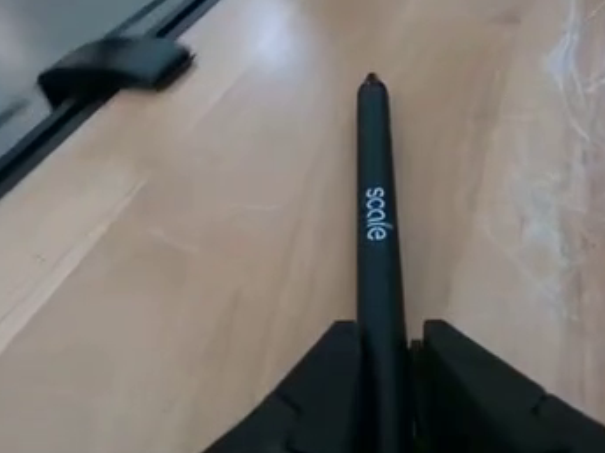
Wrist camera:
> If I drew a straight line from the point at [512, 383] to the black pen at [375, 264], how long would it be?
2.8cm
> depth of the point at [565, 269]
9.1cm
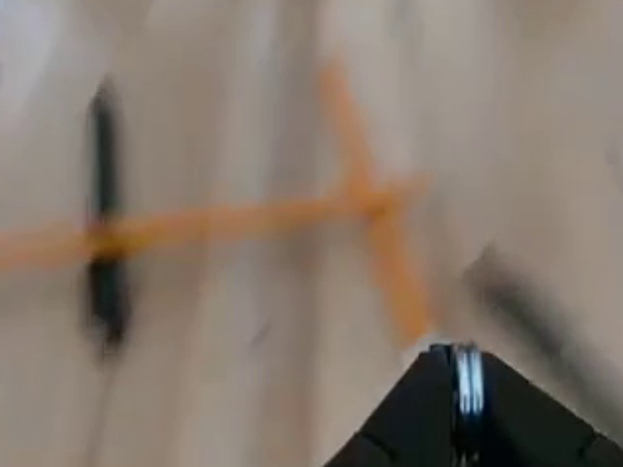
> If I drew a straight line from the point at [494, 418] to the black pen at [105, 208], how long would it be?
22.3cm
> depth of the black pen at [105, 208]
27.0cm
